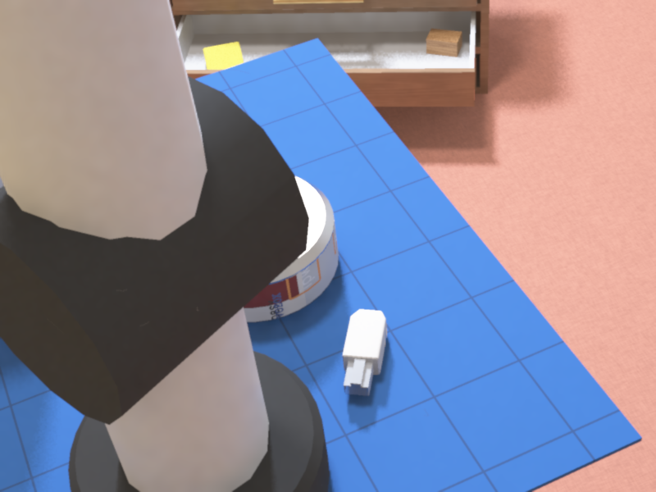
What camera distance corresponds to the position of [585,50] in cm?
216.9

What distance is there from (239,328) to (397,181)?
0.785 ft

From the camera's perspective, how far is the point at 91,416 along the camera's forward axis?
0.369 meters

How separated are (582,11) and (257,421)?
6.567 feet

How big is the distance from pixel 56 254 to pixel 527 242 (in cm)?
154.6

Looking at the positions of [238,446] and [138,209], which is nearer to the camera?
[138,209]

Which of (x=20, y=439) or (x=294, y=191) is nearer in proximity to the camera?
(x=294, y=191)

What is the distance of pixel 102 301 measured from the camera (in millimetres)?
322

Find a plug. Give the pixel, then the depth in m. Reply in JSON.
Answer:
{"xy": [363, 350], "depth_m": 0.511}

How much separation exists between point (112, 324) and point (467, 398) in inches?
8.93

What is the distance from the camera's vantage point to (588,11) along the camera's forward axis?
2.265 metres

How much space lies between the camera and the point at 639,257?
1.762m

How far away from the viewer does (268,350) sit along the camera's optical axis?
1.750 feet

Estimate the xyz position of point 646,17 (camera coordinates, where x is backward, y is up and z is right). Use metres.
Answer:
(-2.229, 0.474, 0.661)

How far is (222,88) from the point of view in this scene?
2.261ft

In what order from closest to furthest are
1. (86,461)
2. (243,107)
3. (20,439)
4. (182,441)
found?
1. (182,441)
2. (86,461)
3. (20,439)
4. (243,107)

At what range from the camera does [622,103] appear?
6.697 ft

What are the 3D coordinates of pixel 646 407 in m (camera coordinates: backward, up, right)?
(-1.556, -0.234, 0.461)
